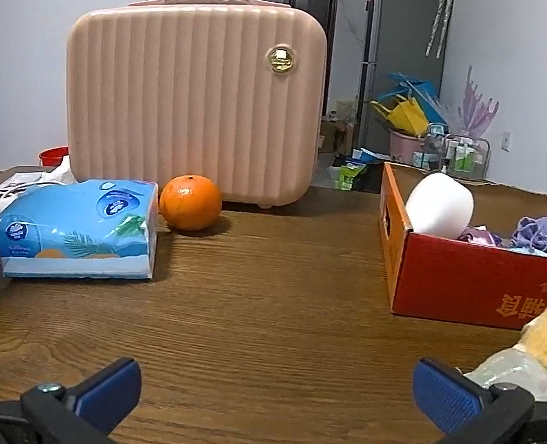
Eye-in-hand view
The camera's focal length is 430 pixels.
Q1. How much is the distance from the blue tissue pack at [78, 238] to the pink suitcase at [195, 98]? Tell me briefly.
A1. Straight line: 218 mm.

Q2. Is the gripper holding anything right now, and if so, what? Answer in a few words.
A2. No, nothing

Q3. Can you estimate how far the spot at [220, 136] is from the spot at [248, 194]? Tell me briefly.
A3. Straight line: 74 mm.

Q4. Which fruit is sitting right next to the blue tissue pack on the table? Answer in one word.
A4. Orange

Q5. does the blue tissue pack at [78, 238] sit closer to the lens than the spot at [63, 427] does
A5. No

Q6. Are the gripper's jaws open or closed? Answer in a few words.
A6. They are open

